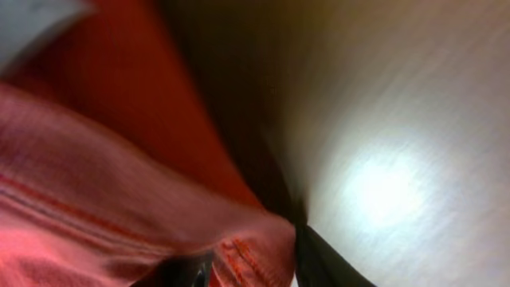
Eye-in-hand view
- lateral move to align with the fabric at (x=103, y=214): Left: 5.2 cm.
